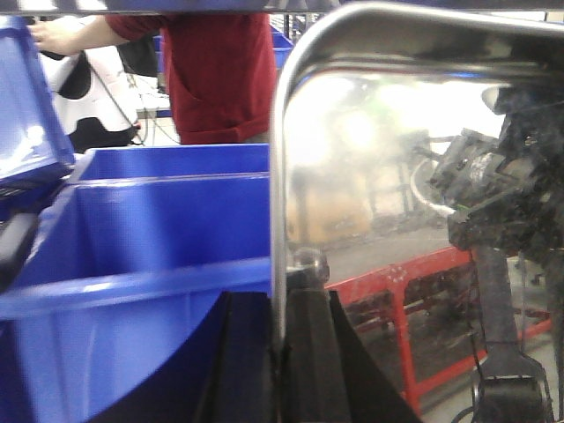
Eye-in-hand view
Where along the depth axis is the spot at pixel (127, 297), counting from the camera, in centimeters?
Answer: 35cm from the camera.
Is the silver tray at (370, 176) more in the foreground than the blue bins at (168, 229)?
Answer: yep
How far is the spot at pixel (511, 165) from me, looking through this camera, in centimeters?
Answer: Close to 20cm.
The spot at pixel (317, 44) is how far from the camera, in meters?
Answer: It's 0.14m away.
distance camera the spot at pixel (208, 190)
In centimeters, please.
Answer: Around 71cm.
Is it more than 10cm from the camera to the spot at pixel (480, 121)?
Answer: yep
